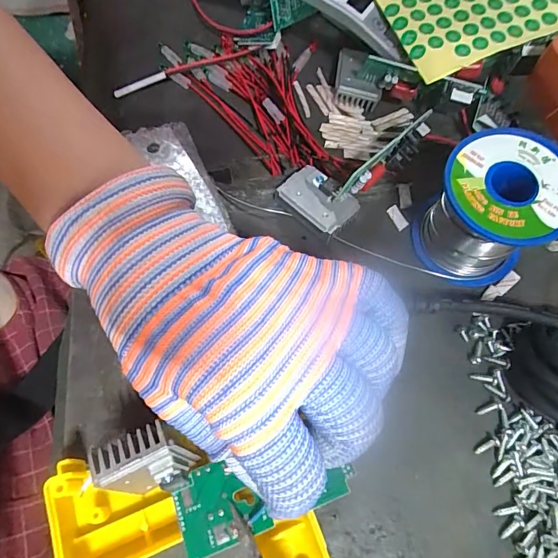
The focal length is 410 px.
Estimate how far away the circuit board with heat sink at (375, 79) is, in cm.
29.0
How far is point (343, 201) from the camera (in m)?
0.23
